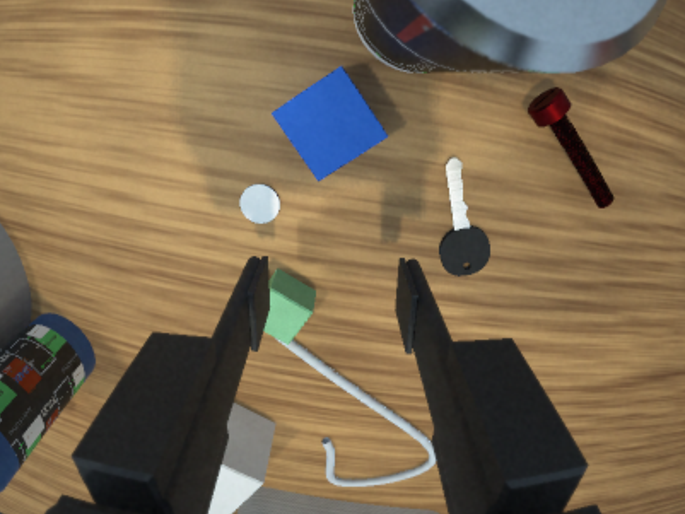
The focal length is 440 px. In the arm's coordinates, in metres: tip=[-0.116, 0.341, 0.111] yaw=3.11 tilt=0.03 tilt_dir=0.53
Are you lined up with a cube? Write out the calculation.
Cube: pixel (287, 306)
Spot straight below the gripper: (336, 241)
Offset right in the picture ≈ -0.020 m
Offset up in the picture ≈ -0.023 m
Picture right, in the arm's axes = (cos(yaw), sin(yaw)) = (cos(3.11), sin(3.11)) = (-1.000, 0.032)
Picture up, in the arm's axes = (-sin(yaw), cos(yaw)) = (-0.032, -1.000)
Move = offset right × picture right + offset up × picture up = -0.020 × (-1.000, 0.032) + (-0.023) × (-0.032, -1.000) = (0.021, 0.022) m
New position = tip + move = (-0.116, 0.341) + (0.021, 0.022) = (-0.095, 0.363) m
Distance to move = √(0.021² + 0.022²) = 0.030 m
Lined up (within 0.02 m)? 0.030 ≥ 0.02, so no
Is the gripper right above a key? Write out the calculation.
Key: pixel (462, 234)
Spot straight below the gripper: (336, 241)
Offset right in the picture ≈ 0.058 m
Offset up in the picture ≈ 0.006 m
Picture right, in the arm's axes = (cos(yaw), sin(yaw)) = (cos(3.11), sin(3.11)) = (-1.000, 0.032)
Picture up, in the arm's axes = (-sin(yaw), cos(yaw)) = (-0.032, -1.000)
Move = offset right × picture right + offset up × picture up = 0.058 × (-1.000, 0.032) + 0.006 × (-0.032, -1.000) = (-0.058, -0.004) m
New position = tip + move = (-0.116, 0.341) + (-0.058, -0.004) = (-0.174, 0.337) m
Distance to move = √((-0.058)² + (-0.004)²) = 0.058 m
Lined up (within 0.02 m)? 0.058 ≥ 0.02, so no
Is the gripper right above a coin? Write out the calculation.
Coin: pixel (260, 204)
Spot straight below the gripper: (336, 241)
Offset right in the picture ≈ -0.035 m
Offset up in the picture ≈ 0.018 m
Picture right, in the arm's axes = (cos(yaw), sin(yaw)) = (cos(3.11), sin(3.11)) = (-1.000, 0.032)
Picture up, in the arm's axes = (-sin(yaw), cos(yaw)) = (-0.032, -1.000)
Move = offset right × picture right + offset up × picture up = -0.035 × (-1.000, 0.032) + 0.018 × (-0.032, -1.000) = (0.034, -0.019) m
New position = tip + move = (-0.116, 0.341) + (0.034, -0.019) = (-0.082, 0.322) m
Distance to move = √(0.034² + (-0.019)²) = 0.039 m
Lined up (within 0.02 m)? 0.039 ≥ 0.02, so no
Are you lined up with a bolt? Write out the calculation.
Bolt: pixel (554, 115)
Spot straight below the gripper: (336, 241)
Offset right in the picture ≈ 0.091 m
Offset up in the picture ≈ 0.065 m
Picture right, in the arm's axes = (cos(yaw), sin(yaw)) = (cos(3.11), sin(3.11)) = (-1.000, 0.032)
Picture up, in the arm's axes = (-sin(yaw), cos(yaw)) = (-0.032, -1.000)
Move = offset right × picture right + offset up × picture up = 0.091 × (-1.000, 0.032) + 0.065 × (-0.032, -1.000) = (-0.093, -0.062) m
New position = tip + move = (-0.116, 0.341) + (-0.093, -0.062) = (-0.209, 0.279) m
Distance to move = √((-0.093)² + (-0.062)²) = 0.112 m
Lined up (within 0.02 m)? 0.112 ≥ 0.02, so no
